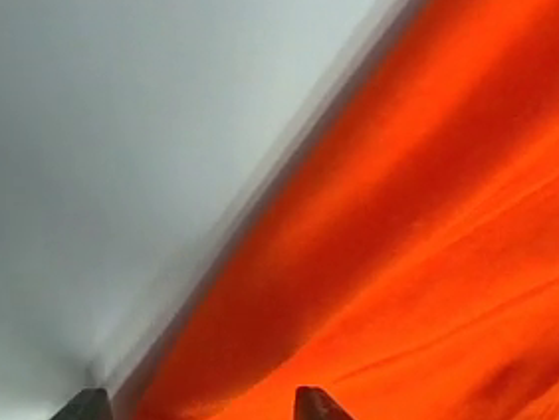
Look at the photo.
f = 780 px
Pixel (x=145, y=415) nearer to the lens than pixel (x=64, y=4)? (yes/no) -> no
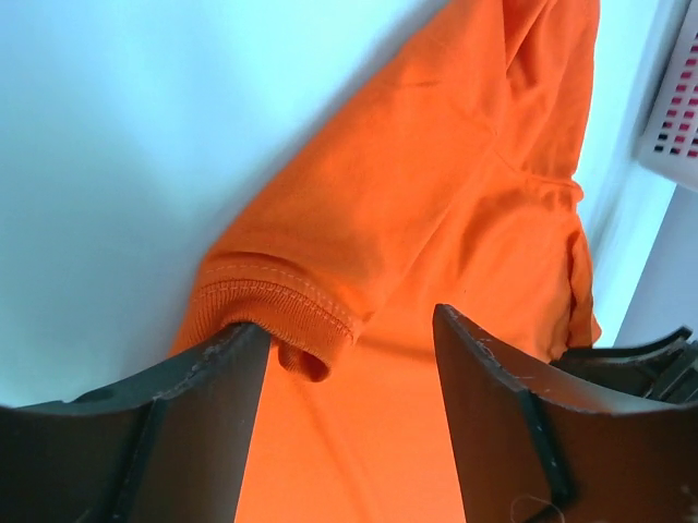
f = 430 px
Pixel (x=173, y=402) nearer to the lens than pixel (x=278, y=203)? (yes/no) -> yes
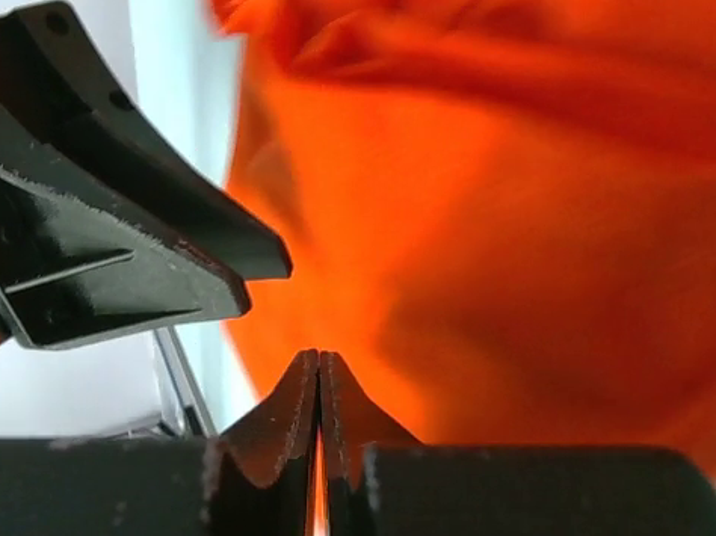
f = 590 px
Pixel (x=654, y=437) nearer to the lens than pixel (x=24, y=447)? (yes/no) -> no
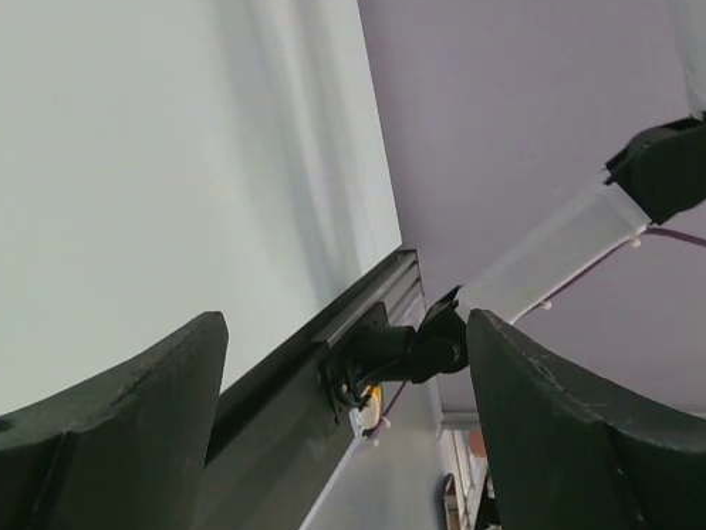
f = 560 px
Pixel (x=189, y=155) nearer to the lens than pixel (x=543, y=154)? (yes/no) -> yes
